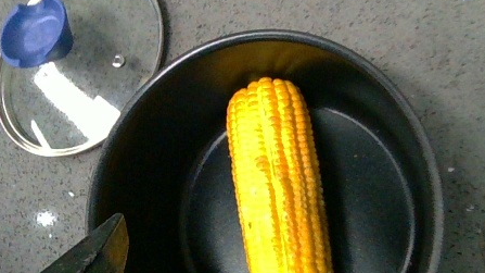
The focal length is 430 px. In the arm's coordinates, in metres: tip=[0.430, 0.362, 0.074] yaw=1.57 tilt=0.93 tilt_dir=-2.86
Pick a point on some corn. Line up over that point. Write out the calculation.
Corn: at (276, 174)
Going straight down, the gripper lands at: (370, 262)
Offset right in the image ≈ -0.040 m
Offset up in the image ≈ 0.042 m
Image right, in the arm's axes = (cos(yaw), sin(yaw)) = (cos(1.57), sin(1.57)) = (0.001, 1.000)
Image up, in the arm's axes = (-sin(yaw), cos(yaw)) = (-1.000, 0.001)
Move = offset right × image right + offset up × image up = -0.040 × (0.001, 1.000) + 0.042 × (-1.000, 0.001) = (-0.042, -0.040) m
Target = tip + move = (0.430, 0.362) + (-0.042, -0.040) = (0.388, 0.322) m
Distance to move = √((-0.042)² + (-0.040)²) = 0.058 m
Lined up to begin with (within 0.02 m)? 0.058 ≥ 0.02, so no
